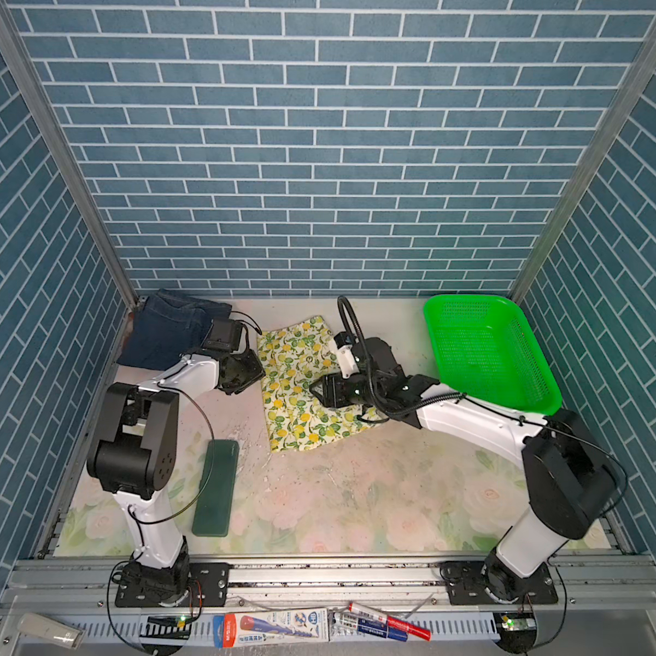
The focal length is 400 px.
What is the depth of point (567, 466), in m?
0.502
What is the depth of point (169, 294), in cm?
114.0
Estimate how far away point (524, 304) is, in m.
1.251
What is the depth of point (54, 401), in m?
0.898
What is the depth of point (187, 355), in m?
0.720
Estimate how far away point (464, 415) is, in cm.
56.8
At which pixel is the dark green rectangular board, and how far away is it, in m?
(213, 515), 0.816 m
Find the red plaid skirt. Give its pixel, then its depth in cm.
(132, 315), 112.0 cm
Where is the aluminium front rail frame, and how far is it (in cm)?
(272, 608), 73.1 cm
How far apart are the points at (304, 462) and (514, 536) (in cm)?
44.5
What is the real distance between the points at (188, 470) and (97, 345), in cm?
45.2
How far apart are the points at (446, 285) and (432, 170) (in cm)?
39.8
